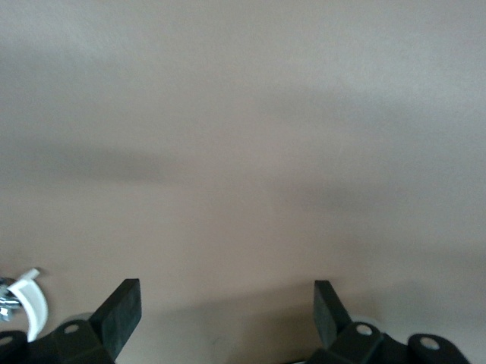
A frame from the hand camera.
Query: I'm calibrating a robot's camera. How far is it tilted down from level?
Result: 69 deg
